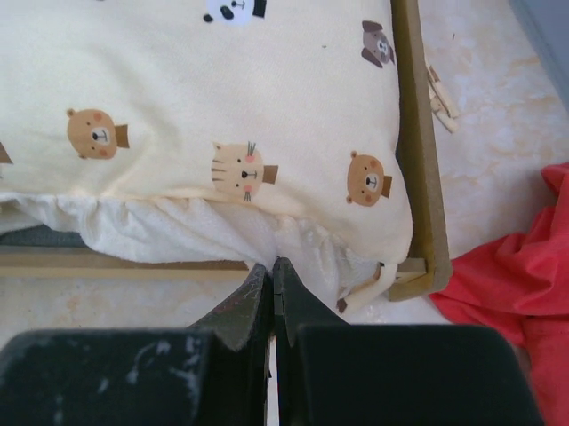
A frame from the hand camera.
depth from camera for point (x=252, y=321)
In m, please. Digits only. 0.08
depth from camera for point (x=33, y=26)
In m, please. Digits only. 0.16
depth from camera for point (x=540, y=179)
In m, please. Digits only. 0.33
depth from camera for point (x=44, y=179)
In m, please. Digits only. 0.18
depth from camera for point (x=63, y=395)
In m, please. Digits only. 0.03
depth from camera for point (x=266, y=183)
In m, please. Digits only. 0.17
